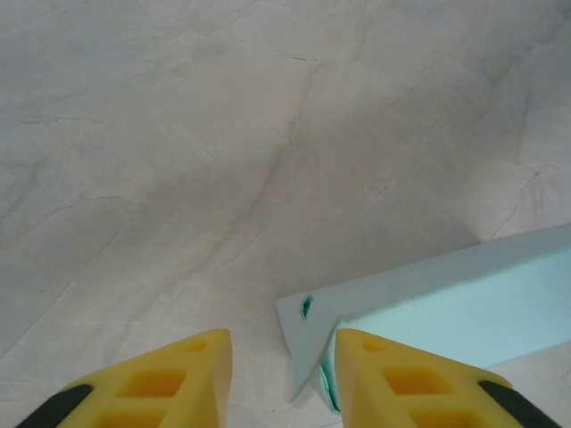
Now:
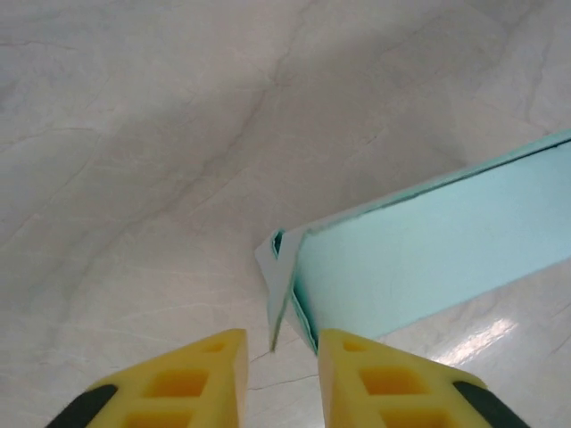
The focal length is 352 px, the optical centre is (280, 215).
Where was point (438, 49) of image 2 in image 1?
[434, 103]
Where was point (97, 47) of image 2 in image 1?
[123, 119]
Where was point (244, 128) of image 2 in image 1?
[265, 187]
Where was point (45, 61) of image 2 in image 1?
[75, 134]
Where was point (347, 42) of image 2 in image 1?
[352, 101]
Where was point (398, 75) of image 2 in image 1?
[400, 128]
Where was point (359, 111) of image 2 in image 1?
[369, 164]
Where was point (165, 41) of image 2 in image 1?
[186, 109]
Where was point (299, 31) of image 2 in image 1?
[308, 94]
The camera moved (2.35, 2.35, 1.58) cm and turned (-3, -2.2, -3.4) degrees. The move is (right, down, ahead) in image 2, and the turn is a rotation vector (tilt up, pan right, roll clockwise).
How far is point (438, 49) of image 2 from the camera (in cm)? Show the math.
Same point in image 1: (434, 103)
Lens distortion: small
Without the rotation = (434, 103) rotated by (3, 2.2, 3.4) degrees = (461, 90)
Shift in y = 90 - 49 = 41 px
Pixels from centre = 90 - 215 = -125 px
Depth = (focal length * move down - pixels from centre * move ahead) / shift = (352 * 2.35 - (-125) * 1.58) / 41 = (827.2 - (-197.5)) / 41 = 1024.7 / 41 = 25.0 cm
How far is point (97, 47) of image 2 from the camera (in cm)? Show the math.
Same point in image 1: (123, 119)
Lens distortion: small
Without the rotation = (123, 119) rotated by (3, 2.2, 3.4) degrees = (143, 92)
Shift in x = 143 - 97 = 46 px
Pixels from centre = 143 - 280 = -137 px
Depth = (focal length * move right - pixels from centre * move ahead) / shift = (352 * 2.35 - (-137) * 1.58) / 46 = (827.2 - (-216.46)) / 46 = 1043.66 / 46 = 22.7 cm
